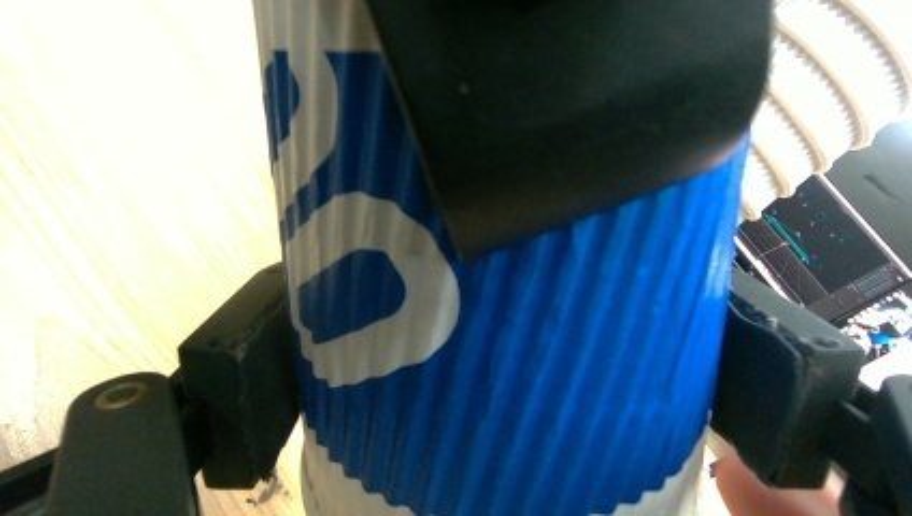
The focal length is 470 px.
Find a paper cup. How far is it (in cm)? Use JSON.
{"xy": [508, 370], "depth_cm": 5.1}
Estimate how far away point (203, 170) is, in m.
0.200
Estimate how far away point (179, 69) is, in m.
0.235
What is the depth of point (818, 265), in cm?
160.1
